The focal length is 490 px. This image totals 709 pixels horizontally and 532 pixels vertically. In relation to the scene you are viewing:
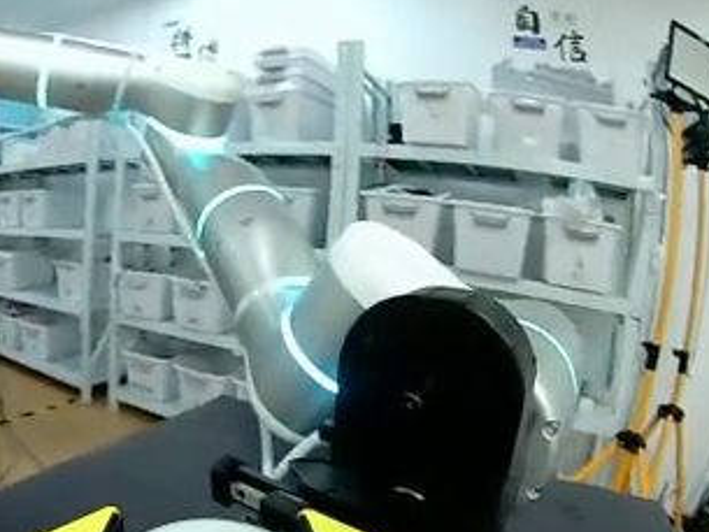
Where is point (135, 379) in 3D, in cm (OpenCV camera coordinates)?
(-101.1, 52.5, 207.6)

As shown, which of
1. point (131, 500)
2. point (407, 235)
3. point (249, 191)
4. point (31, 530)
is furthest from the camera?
point (407, 235)

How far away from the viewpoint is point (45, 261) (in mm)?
2635

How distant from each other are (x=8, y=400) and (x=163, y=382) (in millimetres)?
991

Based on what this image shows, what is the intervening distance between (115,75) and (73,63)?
0.181ft

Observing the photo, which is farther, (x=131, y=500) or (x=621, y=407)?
(x=621, y=407)

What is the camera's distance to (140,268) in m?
2.416

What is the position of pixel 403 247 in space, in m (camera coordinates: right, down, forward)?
(0.034, -0.013, 0.341)

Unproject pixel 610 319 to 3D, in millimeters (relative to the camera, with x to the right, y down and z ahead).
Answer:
(1166, 181, 1980)

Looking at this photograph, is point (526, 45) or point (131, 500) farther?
point (526, 45)

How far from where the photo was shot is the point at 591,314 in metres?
2.000

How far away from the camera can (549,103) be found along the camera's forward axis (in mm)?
1608

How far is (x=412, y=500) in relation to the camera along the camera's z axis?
0.492ft

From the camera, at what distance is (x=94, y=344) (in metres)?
2.261

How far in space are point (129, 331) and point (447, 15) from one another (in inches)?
88.73

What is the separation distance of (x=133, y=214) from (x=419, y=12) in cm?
174.1

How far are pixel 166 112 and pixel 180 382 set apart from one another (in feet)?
5.393

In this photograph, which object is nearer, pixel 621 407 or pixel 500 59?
pixel 621 407

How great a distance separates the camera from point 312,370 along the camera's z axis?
0.333 metres

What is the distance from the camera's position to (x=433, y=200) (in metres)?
1.680

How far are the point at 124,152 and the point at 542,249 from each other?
1.964 metres

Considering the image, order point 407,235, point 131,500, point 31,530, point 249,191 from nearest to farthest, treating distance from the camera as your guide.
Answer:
1. point 31,530
2. point 131,500
3. point 249,191
4. point 407,235

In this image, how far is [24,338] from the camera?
241.0cm
